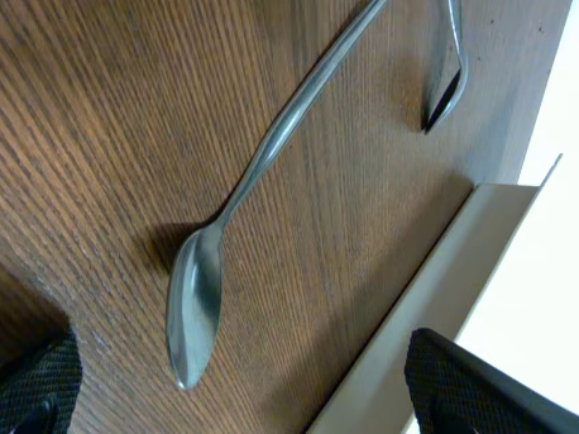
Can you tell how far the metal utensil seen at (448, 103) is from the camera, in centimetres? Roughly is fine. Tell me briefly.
Estimated at 19 cm.
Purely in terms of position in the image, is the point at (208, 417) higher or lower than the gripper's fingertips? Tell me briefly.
In the image, the point at (208, 417) appears lower than the gripper's fingertips.
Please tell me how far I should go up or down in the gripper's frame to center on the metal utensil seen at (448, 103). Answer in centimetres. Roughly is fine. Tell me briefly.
Shift 3 cm up.
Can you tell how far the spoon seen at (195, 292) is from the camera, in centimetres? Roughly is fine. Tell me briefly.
Estimated at 11 cm.
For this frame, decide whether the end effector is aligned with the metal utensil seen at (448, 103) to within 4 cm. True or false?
False.
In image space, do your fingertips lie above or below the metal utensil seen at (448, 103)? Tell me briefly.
The fingertips appear below the metal utensil seen at (448, 103) in the photo.
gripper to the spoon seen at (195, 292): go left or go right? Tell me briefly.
Left, that's it.
